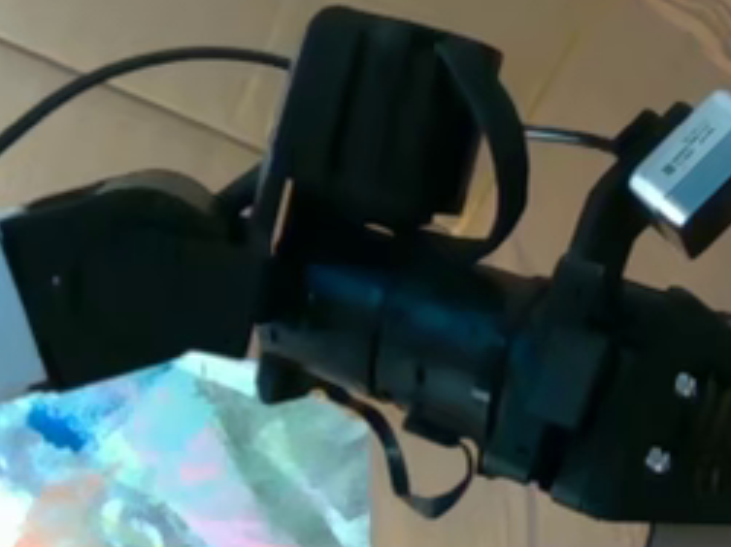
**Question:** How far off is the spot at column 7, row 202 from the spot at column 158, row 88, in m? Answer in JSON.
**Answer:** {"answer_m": 0.180}

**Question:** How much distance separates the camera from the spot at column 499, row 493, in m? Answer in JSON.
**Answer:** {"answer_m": 0.557}

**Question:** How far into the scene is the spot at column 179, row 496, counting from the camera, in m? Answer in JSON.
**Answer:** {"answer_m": 1.026}

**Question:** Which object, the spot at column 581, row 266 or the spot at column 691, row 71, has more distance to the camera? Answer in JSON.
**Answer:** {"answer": "spot at column 691, row 71"}

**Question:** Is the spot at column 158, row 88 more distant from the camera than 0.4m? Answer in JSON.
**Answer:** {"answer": true}

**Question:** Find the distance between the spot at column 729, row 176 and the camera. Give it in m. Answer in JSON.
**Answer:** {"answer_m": 0.267}

